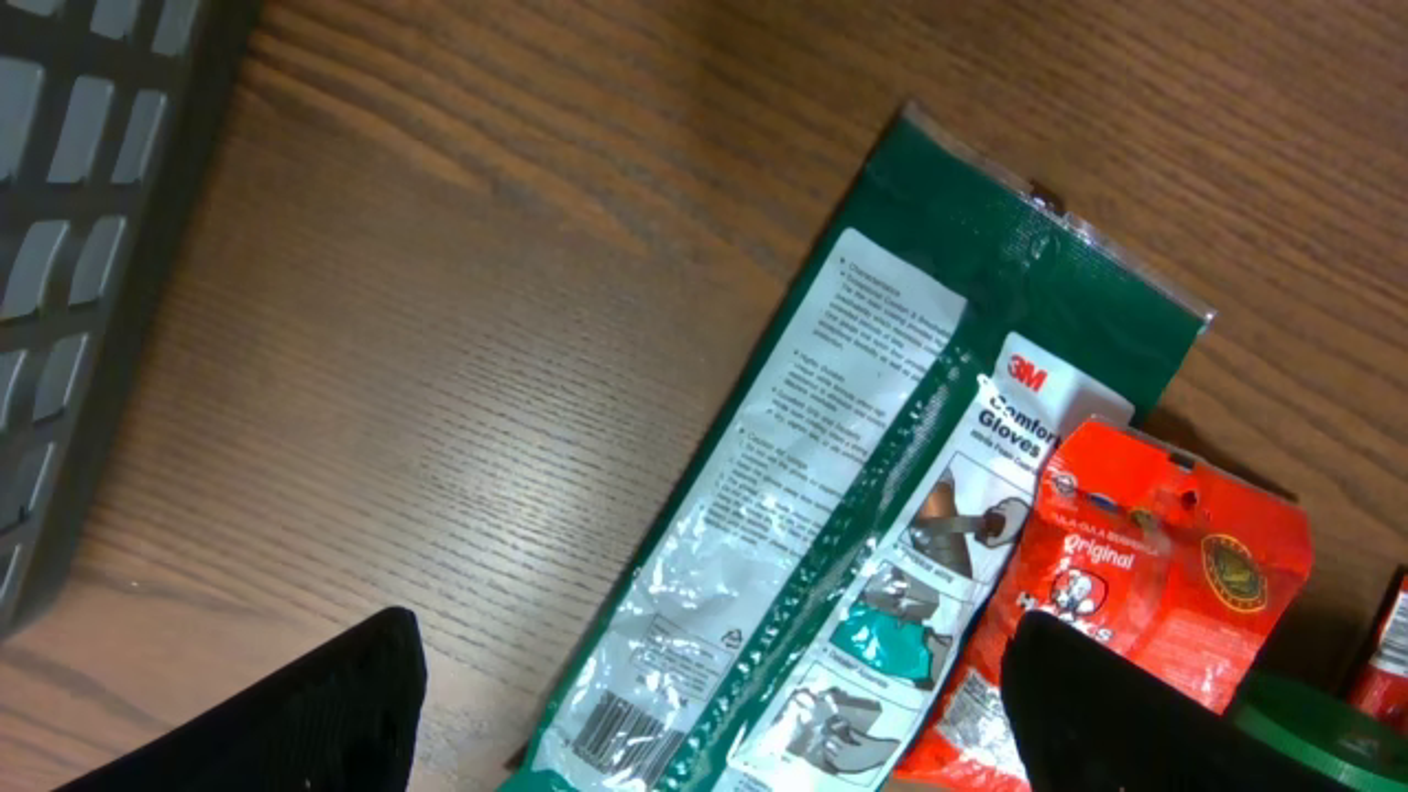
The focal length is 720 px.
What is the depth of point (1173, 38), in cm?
24.2
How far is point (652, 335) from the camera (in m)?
0.258
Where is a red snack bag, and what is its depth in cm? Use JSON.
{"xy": [1160, 557], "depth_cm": 24.9}
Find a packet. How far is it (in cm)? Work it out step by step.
Pixel: (971, 328)
Edges: (701, 445), (967, 617)
Size in the image = sqrt((967 - 701)^2 + (617 - 445)^2) = 317 px
Real size: about 11.9 cm
Distance from the camera = focal length * real size / size in the image = 720 * 11.9 / 317 = 27.0 cm
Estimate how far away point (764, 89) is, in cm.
24.1
